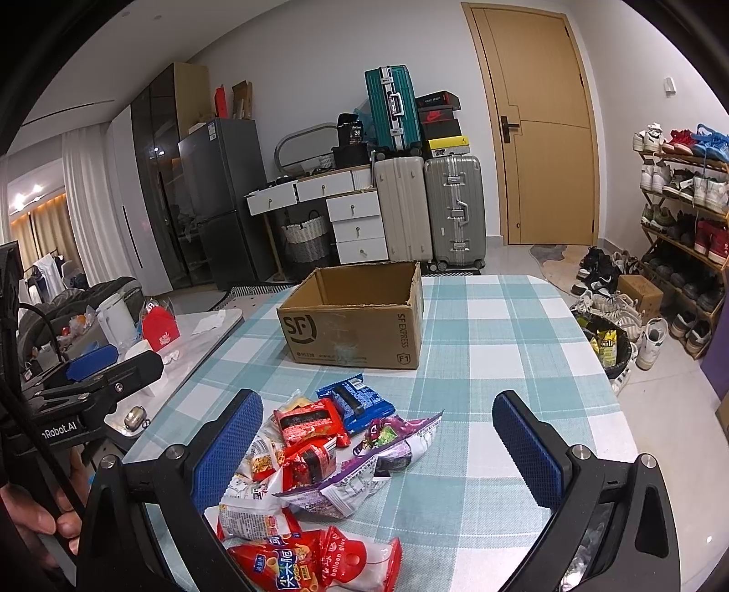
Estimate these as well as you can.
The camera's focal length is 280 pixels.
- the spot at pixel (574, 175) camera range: 67.7 inches.
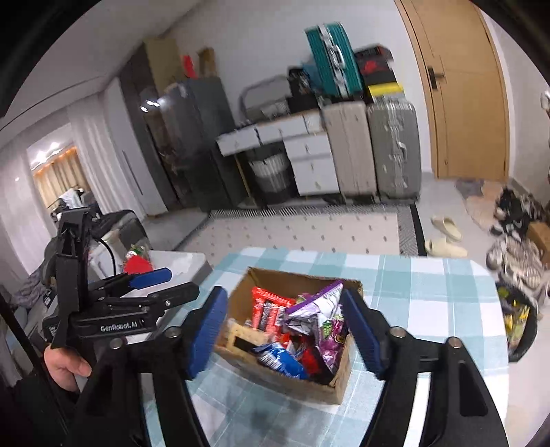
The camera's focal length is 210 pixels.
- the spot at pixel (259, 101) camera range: 72.4 inches.
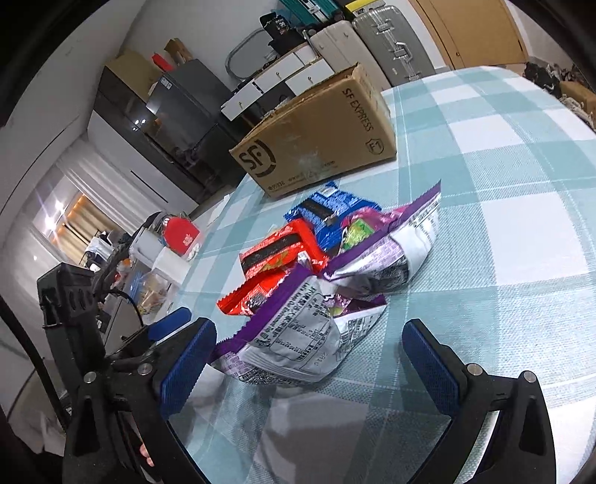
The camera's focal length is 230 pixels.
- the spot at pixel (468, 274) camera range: 4.6 inches.
